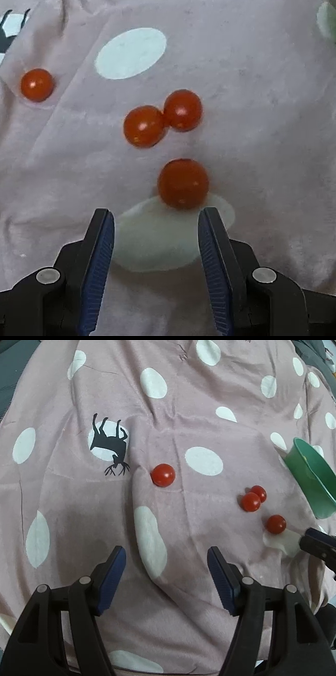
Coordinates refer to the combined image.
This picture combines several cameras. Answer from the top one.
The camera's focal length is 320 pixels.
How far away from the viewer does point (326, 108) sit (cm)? 15.8
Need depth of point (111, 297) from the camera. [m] 0.147
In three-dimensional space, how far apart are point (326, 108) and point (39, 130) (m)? 0.215
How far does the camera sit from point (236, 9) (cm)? 25.4
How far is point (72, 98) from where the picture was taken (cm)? 25.7
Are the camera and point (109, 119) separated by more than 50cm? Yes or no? no
